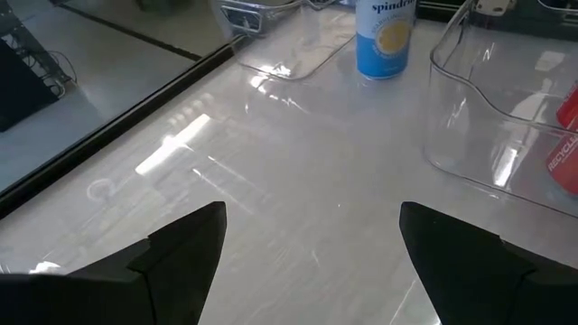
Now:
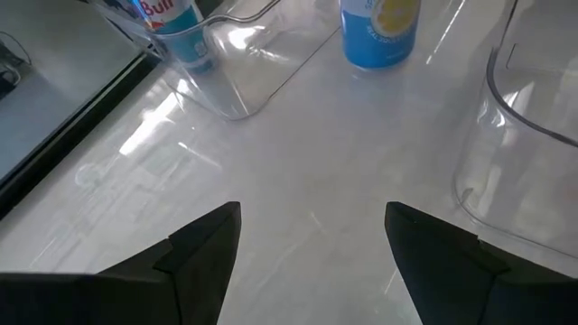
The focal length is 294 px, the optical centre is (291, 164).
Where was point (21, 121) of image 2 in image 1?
[57, 129]
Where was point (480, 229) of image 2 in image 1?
[440, 175]
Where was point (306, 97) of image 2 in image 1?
[325, 93]
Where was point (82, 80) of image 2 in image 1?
[118, 100]
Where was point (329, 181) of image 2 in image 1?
[337, 144]
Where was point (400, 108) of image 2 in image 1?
[392, 103]
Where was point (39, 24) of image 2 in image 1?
[90, 50]
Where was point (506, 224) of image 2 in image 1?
[457, 172]
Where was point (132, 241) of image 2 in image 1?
[188, 174]
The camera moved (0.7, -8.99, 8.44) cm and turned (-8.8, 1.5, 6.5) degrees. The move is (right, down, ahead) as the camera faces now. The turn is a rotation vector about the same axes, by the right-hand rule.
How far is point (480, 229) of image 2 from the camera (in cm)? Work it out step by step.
Match in image 1: (440, 175)
Lens distortion: small
Without the rotation = (440, 175) rotated by (8.8, -1.5, -6.5) degrees = (430, 113)
Parallax in y = 113 - 229 = -116 px
Pixels from centre = 113 - 164 = -51 px
Depth = (focal length * move down - pixels from centre * move ahead) / parallax = (294 * (-8.99) - (-51) * 8.44) / (-116) = (-2643.06 - (-430.44)) / (-116) = -2212.62 / (-116) = 19.1 cm
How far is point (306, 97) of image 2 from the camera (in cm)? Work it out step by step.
Match in image 1: (325, 93)
Lens distortion: small
Without the rotation = (325, 93) rotated by (8.8, -1.5, -6.5) degrees = (307, 40)
Parallax in y = 40 - 97 = -57 px
Pixels from centre = 40 - 164 = -124 px
Depth = (focal length * move down - pixels from centre * move ahead) / parallax = (294 * (-8.99) - (-124) * 8.44) / (-57) = (-2643.06 - (-1046.56)) / (-57) = -1596.5 / (-57) = 28.0 cm
